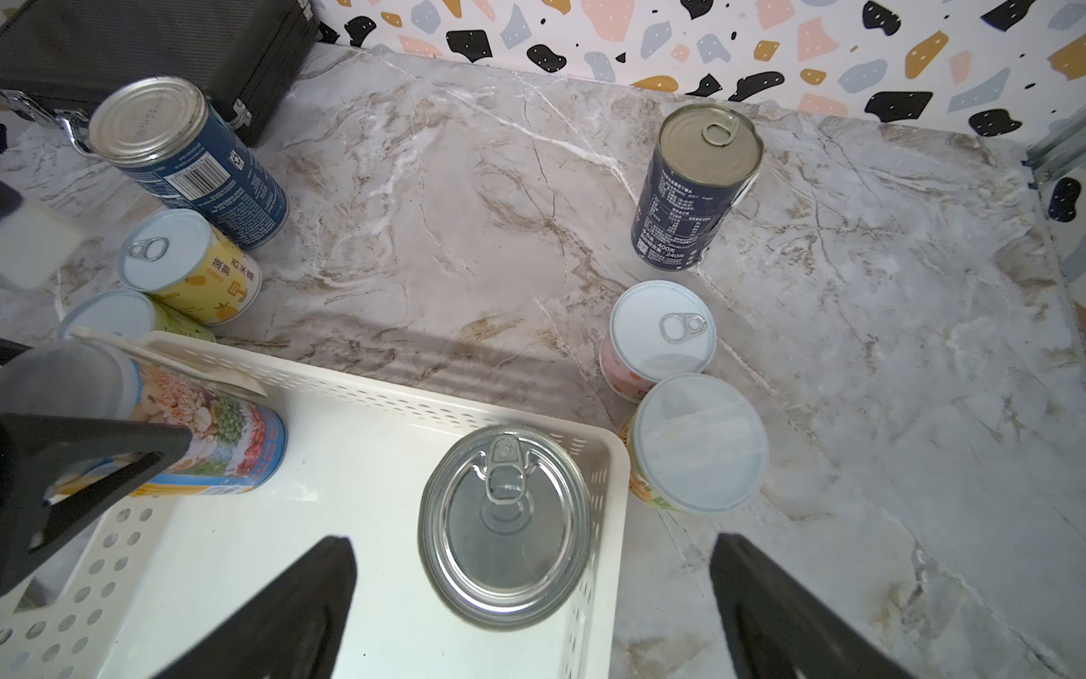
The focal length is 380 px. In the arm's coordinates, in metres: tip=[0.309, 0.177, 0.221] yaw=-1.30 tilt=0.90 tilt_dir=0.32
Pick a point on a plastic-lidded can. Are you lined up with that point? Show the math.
Plastic-lidded can: pixel (693, 441)
Going straight down, the gripper lands at: (548, 541)
Error right in the image ≈ 0.083 m
Error up in the image ≈ 0.050 m
Image right, in the arm's axes = (cos(yaw), sin(yaw)) = (cos(-1.30), sin(-1.30)) = (0.267, -0.964)
Image up, in the arm's axes = (-sin(yaw), cos(yaw)) = (0.964, 0.267)
Move = error right × image right + error up × image up = 0.083 × (0.267, -0.964) + 0.050 × (0.964, 0.267) = (0.070, -0.067) m
Target = tip + move = (0.309, 0.177) + (0.070, -0.067) = (0.379, 0.110) m
Length of the move = √(0.070² + (-0.067)²) = 0.097 m
Lined up (within 0.02 m)? 0.097 ≥ 0.02, so no
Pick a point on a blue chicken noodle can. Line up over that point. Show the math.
Blue chicken noodle can: pixel (505, 523)
Going straight down, the gripper lands at: (548, 541)
Error right in the image ≈ -0.021 m
Error up in the image ≈ 0.008 m
Image right, in the arm's axes = (cos(yaw), sin(yaw)) = (cos(-1.30), sin(-1.30)) = (0.267, -0.964)
Image up, in the arm's axes = (-sin(yaw), cos(yaw)) = (0.964, 0.267)
Move = error right × image right + error up × image up = -0.021 × (0.267, -0.964) + 0.008 × (0.964, 0.267) = (0.002, 0.022) m
Target = tip + move = (0.309, 0.177) + (0.002, 0.022) = (0.311, 0.199) m
Length of the move = √(0.002² + 0.022²) = 0.022 m
Already lined up (within 0.02 m)? 0.022 ≥ 0.02, so no
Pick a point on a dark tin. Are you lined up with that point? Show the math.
Dark tin: pixel (693, 181)
Going straight down, the gripper lands at: (548, 541)
Error right in the image ≈ 0.102 m
Error up in the image ≈ 0.211 m
Image right, in the arm's axes = (cos(yaw), sin(yaw)) = (cos(-1.30), sin(-1.30)) = (0.267, -0.964)
Image up, in the arm's axes = (-sin(yaw), cos(yaw)) = (0.964, 0.267)
Move = error right × image right + error up × image up = 0.102 × (0.267, -0.964) + 0.211 × (0.964, 0.267) = (0.231, -0.042) m
Target = tip + move = (0.309, 0.177) + (0.231, -0.042) = (0.540, 0.135) m
Length of the move = √(0.231² + (-0.042)²) = 0.235 m
Lined up (within 0.02 m)? 0.235 ≥ 0.02, so no
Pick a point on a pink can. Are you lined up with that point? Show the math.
Pink can: pixel (651, 340)
Going straight down, the gripper lands at: (548, 541)
Error right in the image ≈ 0.073 m
Error up in the image ≈ 0.120 m
Image right, in the arm's axes = (cos(yaw), sin(yaw)) = (cos(-1.30), sin(-1.30)) = (0.267, -0.964)
Image up, in the arm's axes = (-sin(yaw), cos(yaw)) = (0.964, 0.267)
Move = error right × image right + error up × image up = 0.073 × (0.267, -0.964) + 0.120 × (0.964, 0.267) = (0.135, -0.038) m
Target = tip + move = (0.309, 0.177) + (0.135, -0.038) = (0.444, 0.139) m
Length of the move = √(0.135² + (-0.038)²) = 0.140 m
Lined up (within 0.02 m)? 0.140 ≥ 0.02, so no
